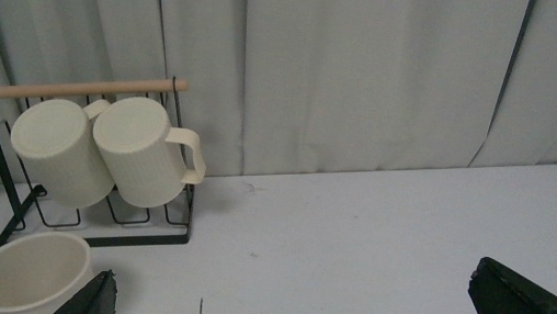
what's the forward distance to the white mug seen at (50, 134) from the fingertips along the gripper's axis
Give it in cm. 30.9 cm
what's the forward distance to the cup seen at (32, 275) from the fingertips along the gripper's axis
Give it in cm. 22.9 cm
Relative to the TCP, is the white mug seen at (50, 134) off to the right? no
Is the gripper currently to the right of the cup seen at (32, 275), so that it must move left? yes
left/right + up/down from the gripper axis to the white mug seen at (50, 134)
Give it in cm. 19.3 cm left and 10.8 cm down
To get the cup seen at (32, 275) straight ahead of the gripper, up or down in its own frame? down
